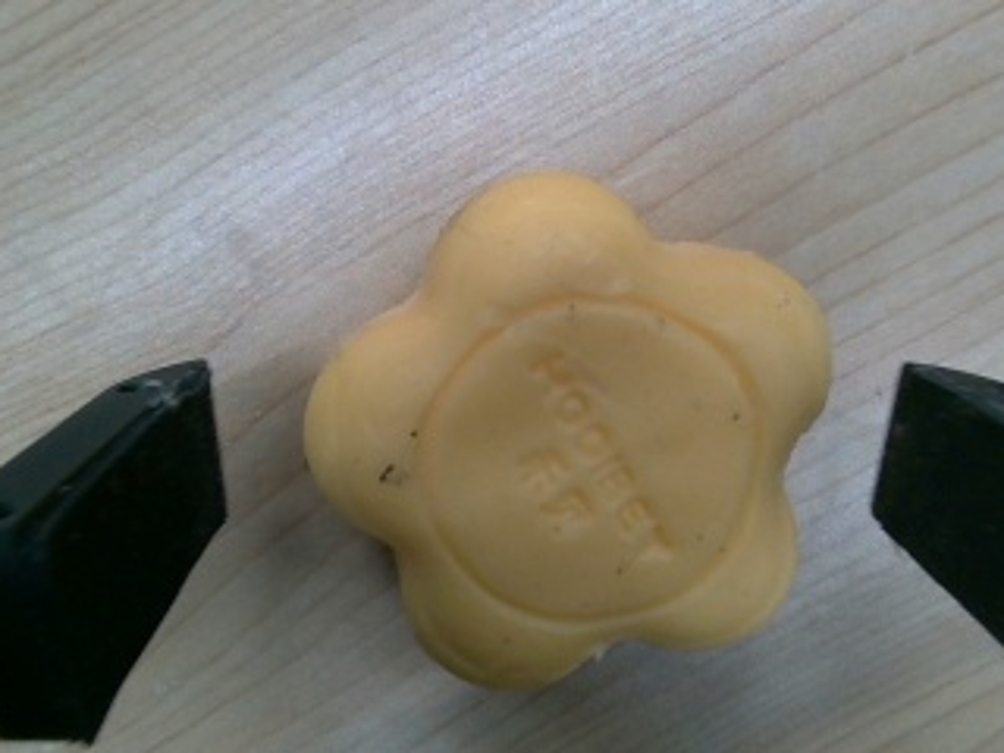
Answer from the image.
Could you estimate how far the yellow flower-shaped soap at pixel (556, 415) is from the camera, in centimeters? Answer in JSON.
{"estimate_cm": 7.8}
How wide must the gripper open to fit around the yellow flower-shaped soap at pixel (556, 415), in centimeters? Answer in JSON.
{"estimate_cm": 6.1}
